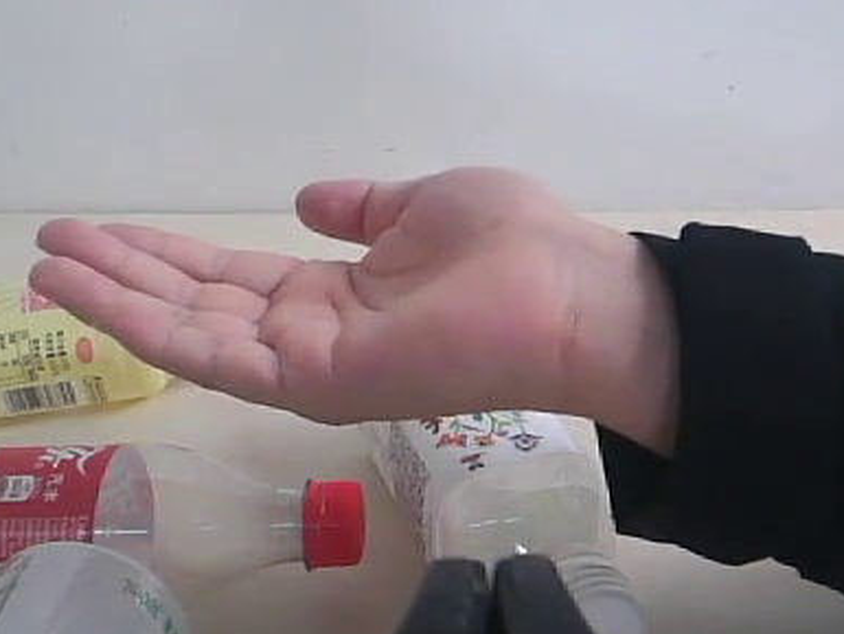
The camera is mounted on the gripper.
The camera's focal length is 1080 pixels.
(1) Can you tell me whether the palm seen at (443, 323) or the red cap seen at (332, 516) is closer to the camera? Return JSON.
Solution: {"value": "palm"}
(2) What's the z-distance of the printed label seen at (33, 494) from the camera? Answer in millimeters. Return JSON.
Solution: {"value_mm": 349}
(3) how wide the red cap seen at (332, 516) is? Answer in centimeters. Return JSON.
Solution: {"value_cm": 2.0}
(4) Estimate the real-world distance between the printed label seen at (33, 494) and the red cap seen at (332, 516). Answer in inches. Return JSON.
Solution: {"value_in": 3.7}
